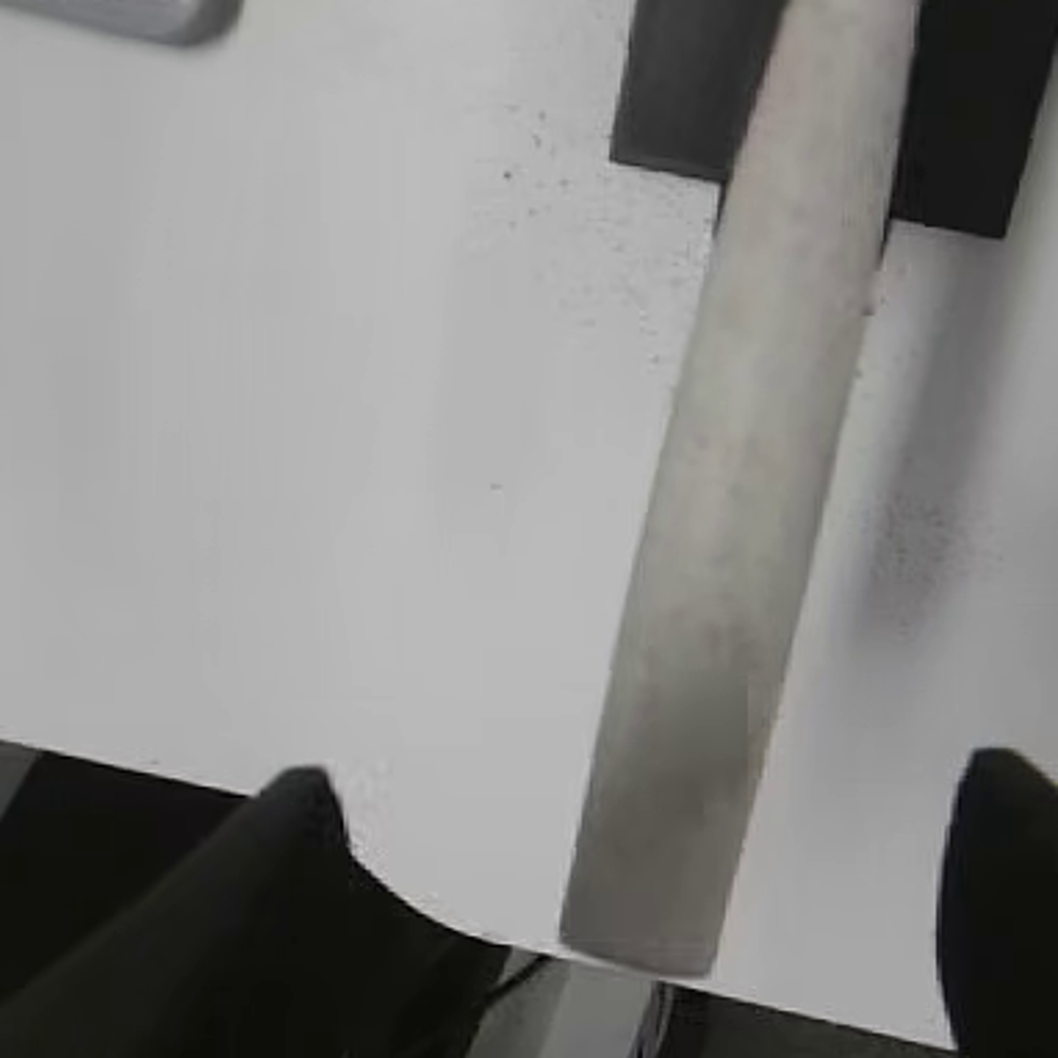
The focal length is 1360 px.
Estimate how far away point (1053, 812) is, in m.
0.103
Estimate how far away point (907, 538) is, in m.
0.290
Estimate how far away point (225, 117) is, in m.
0.280
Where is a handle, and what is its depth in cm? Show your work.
Pixel: (729, 535)
Endpoints: (664, 438), (829, 476)
Apparent span = √((829 - 664)² + (476 - 438)²) = 169 px
Real span ≈ 1.8 cm
Depth = focal length × real span / apparent span = 1360 × 1.8 / 169 = 14.5 cm
